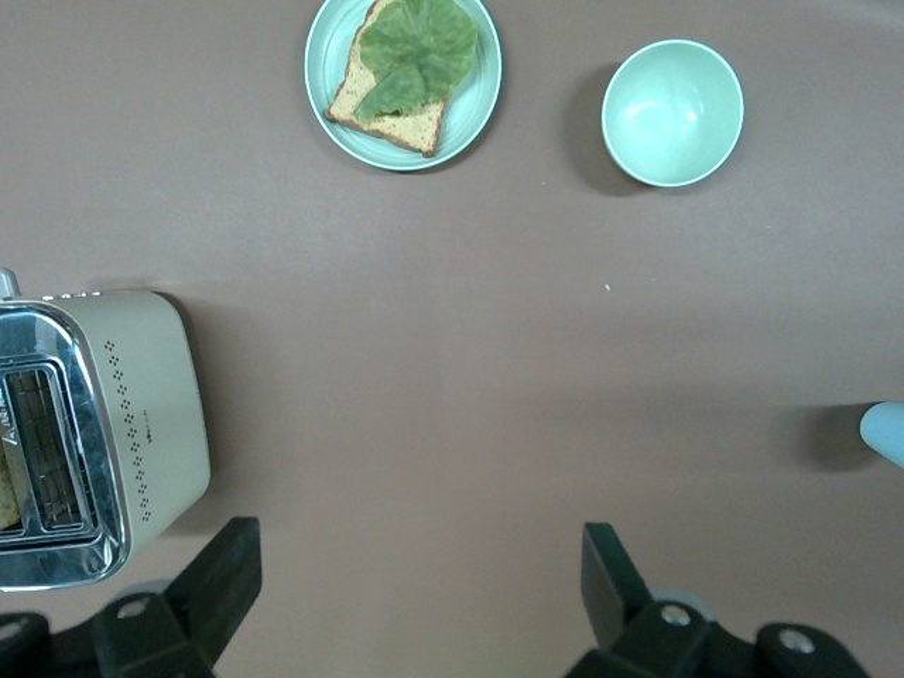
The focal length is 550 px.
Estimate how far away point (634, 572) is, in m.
0.12
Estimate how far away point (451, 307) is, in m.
0.60
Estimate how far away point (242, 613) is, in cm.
14.1
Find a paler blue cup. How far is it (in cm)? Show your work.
Location: (883, 420)
Edges: (882, 403), (882, 454)
Apparent size = 454 − 403 = 51 px
Real size ≈ 5.6 cm
Distance = focal length × real size ÷ apparent size = 550 × 5.6 ÷ 51 = 60.4 cm
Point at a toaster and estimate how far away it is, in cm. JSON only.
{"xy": [105, 459], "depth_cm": 45.6}
